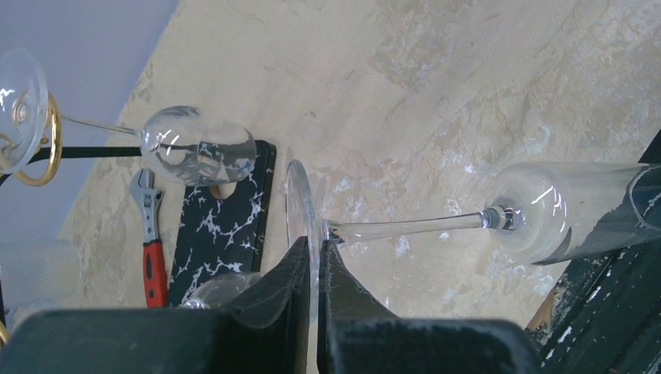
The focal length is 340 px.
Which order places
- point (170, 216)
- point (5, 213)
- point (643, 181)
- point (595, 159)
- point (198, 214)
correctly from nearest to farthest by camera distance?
point (643, 181) < point (595, 159) < point (198, 214) < point (170, 216) < point (5, 213)

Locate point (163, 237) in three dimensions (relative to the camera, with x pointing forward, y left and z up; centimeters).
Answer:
(52.4, 27.1, -7.4)

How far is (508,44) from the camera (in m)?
0.362

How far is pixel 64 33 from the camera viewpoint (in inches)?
19.78

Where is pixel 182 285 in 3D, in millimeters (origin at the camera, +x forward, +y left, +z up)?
(469, 215, -135)

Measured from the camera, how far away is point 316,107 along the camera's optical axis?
0.448 meters

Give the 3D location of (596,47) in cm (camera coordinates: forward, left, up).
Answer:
(32.9, -26.0, 14.1)

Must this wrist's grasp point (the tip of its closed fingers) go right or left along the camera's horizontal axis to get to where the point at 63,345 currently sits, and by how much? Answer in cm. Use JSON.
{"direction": "left", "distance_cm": 1.8}

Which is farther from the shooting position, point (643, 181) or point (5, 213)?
point (5, 213)

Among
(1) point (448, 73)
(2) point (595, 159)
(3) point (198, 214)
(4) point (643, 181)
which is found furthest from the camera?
(3) point (198, 214)

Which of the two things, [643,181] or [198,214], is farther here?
[198,214]

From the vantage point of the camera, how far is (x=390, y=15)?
0.424 meters

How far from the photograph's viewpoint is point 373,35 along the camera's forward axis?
0.430 m

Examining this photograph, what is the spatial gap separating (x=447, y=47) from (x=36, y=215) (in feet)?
2.420

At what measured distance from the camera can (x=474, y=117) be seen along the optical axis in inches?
14.41

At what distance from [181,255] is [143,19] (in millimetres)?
416

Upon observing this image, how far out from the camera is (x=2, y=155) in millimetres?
192

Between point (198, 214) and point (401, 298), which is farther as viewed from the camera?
point (198, 214)

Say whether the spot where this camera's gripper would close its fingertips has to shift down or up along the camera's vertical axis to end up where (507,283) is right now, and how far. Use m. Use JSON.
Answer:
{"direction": "down", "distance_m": 0.068}

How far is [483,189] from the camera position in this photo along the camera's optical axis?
0.352 meters

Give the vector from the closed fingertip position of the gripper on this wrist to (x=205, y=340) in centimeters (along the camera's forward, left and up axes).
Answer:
(-11.6, 0.5, 1.0)

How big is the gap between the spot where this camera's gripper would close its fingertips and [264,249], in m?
0.315

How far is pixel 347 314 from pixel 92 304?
2.201ft

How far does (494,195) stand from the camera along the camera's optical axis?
19.4 cm

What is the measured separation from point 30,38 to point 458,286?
0.663 m

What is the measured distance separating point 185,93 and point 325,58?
25.8cm

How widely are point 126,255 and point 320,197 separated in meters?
0.366
